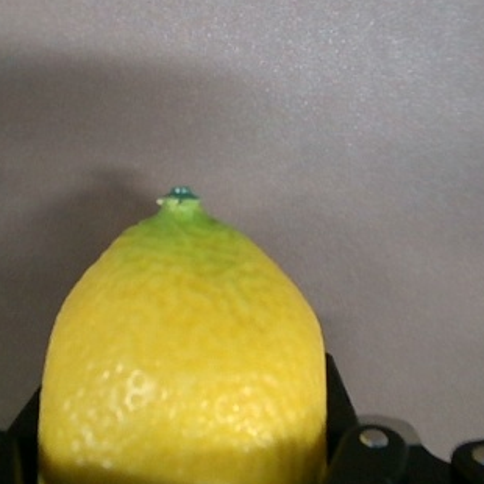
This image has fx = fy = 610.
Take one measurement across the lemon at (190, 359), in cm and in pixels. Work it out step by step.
Actual span ≈ 5.3 cm
Endpoints: (47, 359), (323, 359)
Span in pixels = 323 - 47 = 276 px
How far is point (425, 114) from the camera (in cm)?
17.0
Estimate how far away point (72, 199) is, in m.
0.163
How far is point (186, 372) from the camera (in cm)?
10.1
